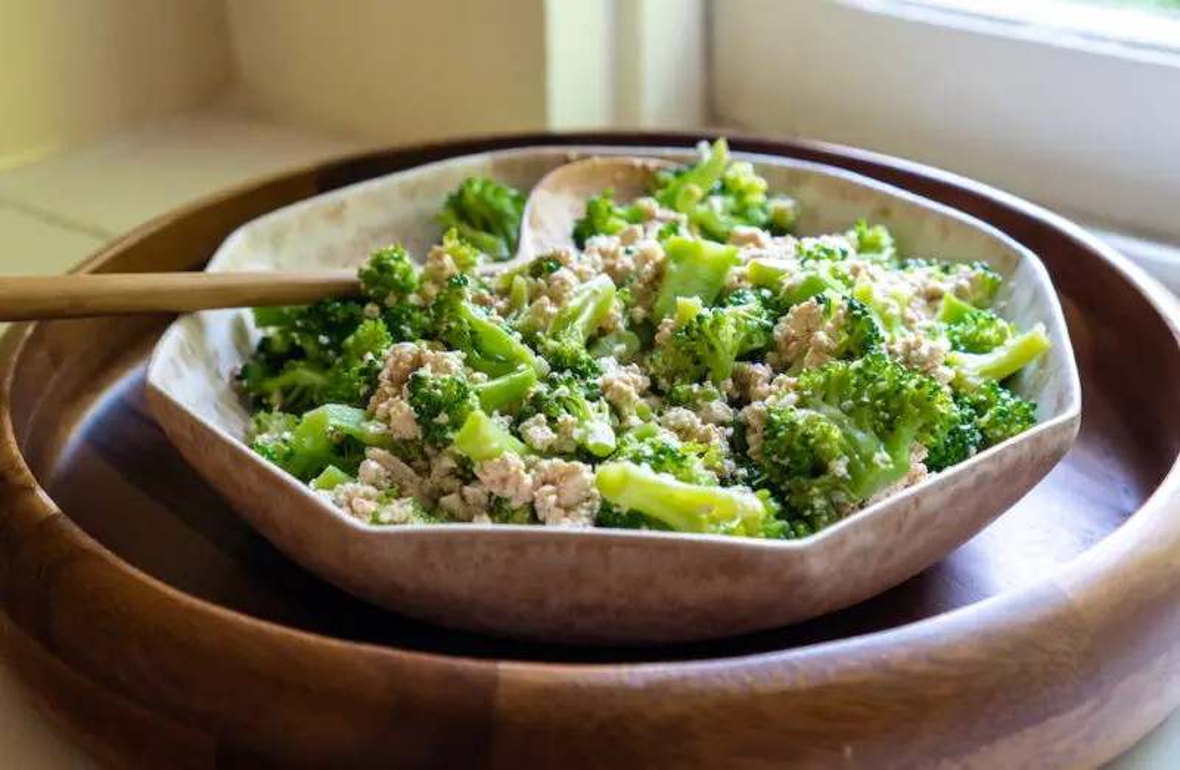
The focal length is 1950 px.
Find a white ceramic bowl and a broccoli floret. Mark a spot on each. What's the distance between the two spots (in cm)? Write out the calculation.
White ceramic bowl: at (604, 561), depth ≈ 48.6 cm
Broccoli floret: at (848, 434), depth ≈ 53.9 cm
Difference in the image plane ≈ 7.4 cm
Depth difference = 53.9 − 48.6 = 5.3 cm
Straight-line distance = √(difference in the image plane² + depth difference²) = √(7.4² + 5.3²) = 9.1 cm
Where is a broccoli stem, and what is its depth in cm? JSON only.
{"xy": [680, 500], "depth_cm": 51.4}
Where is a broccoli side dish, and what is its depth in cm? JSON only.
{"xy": [642, 369], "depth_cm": 59.5}
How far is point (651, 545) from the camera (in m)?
0.482
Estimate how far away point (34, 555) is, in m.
0.510
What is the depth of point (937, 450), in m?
0.549
